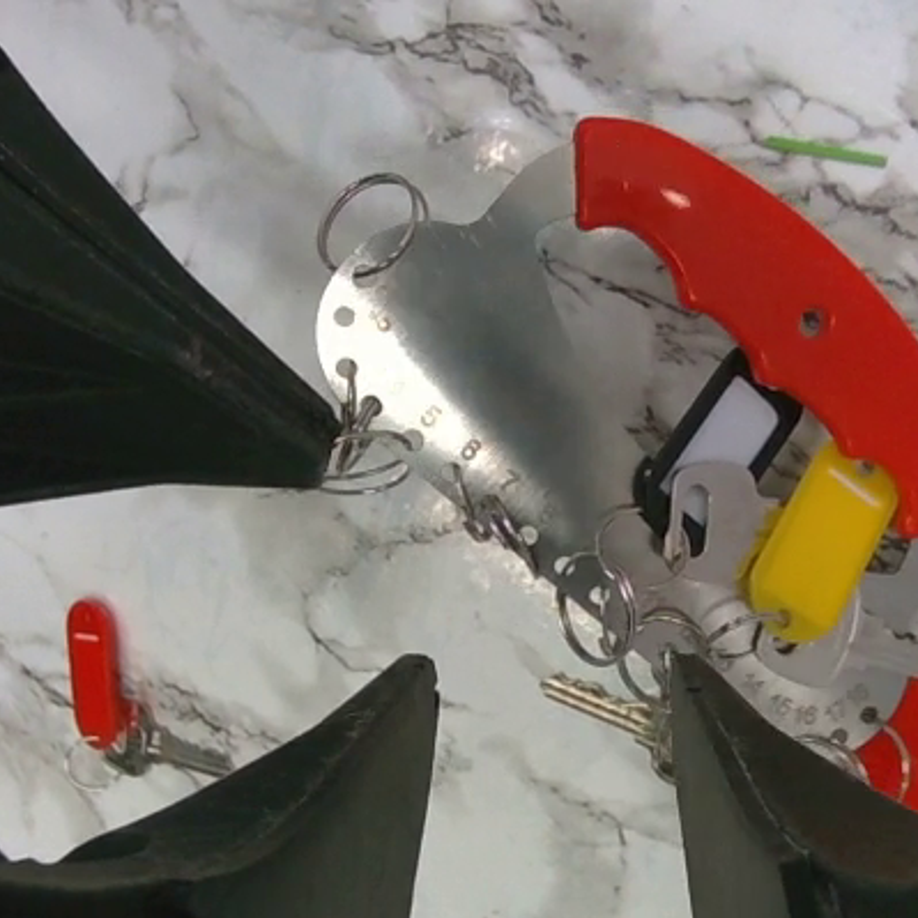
> which way should the gripper go, right or left, to give the yellow-headed key near (806, 569) more room?
left
> Along the image's horizontal axis, which side of the jaws does the red curved handle near (751, 265) fall on?
right
> i'm wondering: would 100 millimeters forward take the fingertips past the red curved handle near (751, 265)? (yes/no)
yes
> To land on the red curved handle near (751, 265), should the yellow-headed key near (806, 569) move up or down on screen?
up
> Does forward motion of 54 millimeters put the gripper's fingertips on the near side of the point level with the yellow-headed key near (806, 569)? (yes/no)
no
